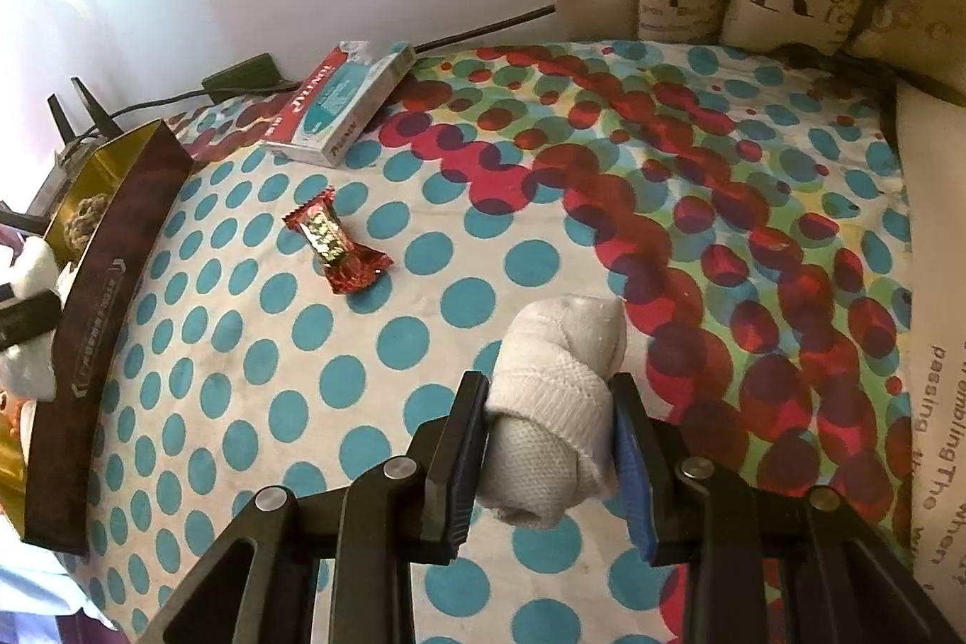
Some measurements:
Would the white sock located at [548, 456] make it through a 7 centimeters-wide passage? yep
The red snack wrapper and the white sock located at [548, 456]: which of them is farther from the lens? the red snack wrapper
